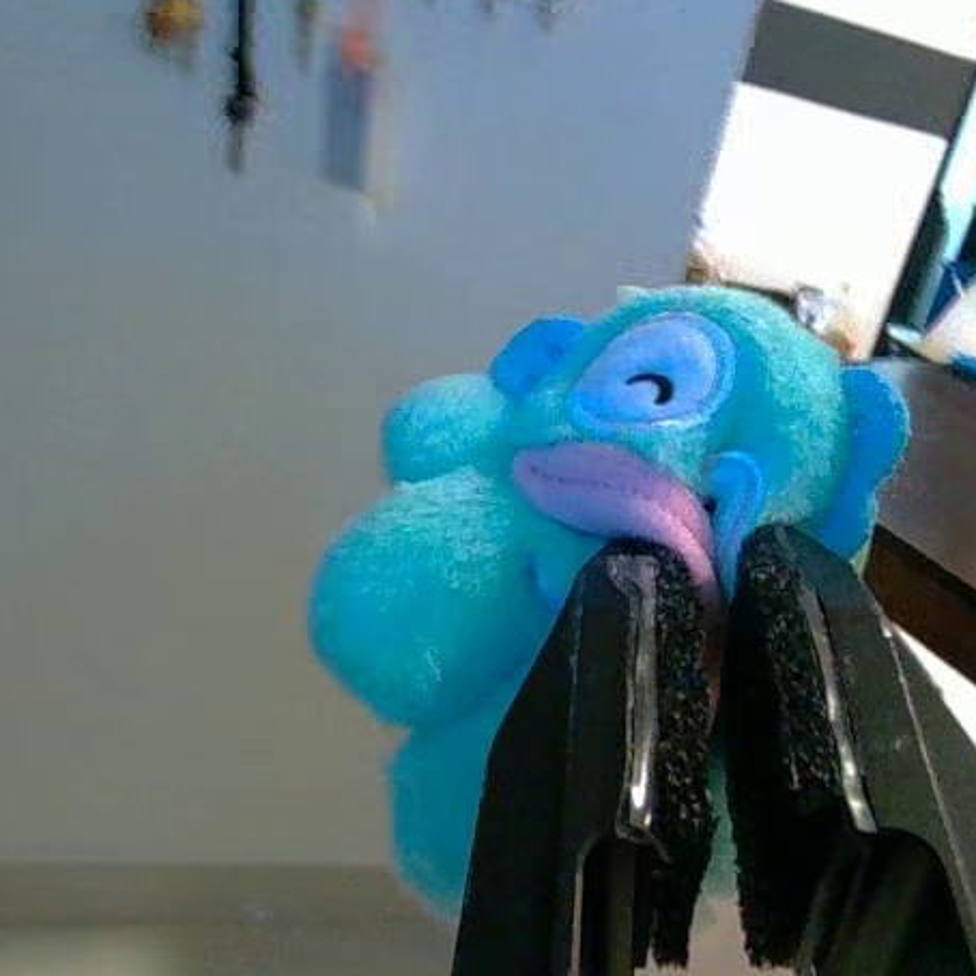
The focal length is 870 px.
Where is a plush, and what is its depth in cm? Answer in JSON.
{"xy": [618, 484], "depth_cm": 10.4}
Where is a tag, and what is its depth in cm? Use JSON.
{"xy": [351, 93], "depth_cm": 60.9}
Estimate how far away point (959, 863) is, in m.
0.063
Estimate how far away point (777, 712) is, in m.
0.075
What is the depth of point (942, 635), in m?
0.619
